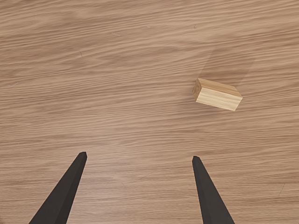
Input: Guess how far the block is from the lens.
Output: 17.9 centimetres
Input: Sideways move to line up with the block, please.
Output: 7.3 centimetres to the right
